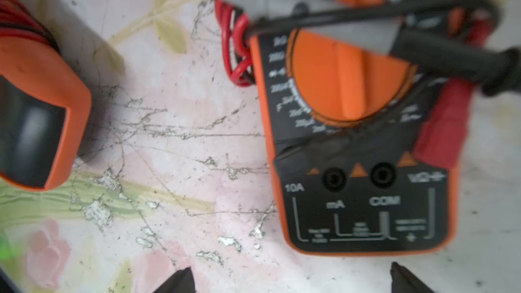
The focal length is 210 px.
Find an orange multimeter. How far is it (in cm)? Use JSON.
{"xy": [39, 95], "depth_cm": 11.1}
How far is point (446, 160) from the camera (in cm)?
6.7
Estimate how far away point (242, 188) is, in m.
0.13
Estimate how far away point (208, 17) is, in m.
0.13
